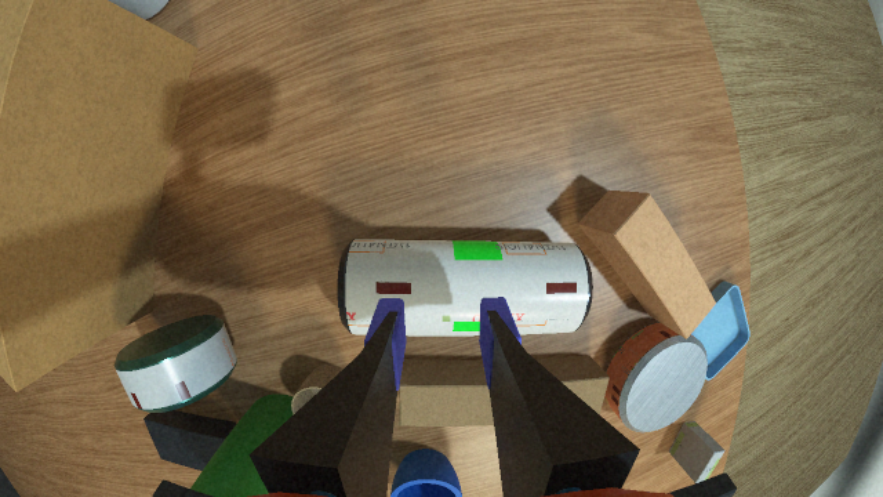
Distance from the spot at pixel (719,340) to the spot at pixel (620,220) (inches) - 7.6 inches
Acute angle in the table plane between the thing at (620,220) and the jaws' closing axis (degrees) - 46°
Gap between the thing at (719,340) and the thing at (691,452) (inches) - 2.2 inches
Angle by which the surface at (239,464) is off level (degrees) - 89°
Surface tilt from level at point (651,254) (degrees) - 0°
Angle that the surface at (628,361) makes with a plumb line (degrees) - 1°
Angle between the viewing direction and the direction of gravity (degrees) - 11°
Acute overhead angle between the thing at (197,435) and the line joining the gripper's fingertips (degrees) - 0°
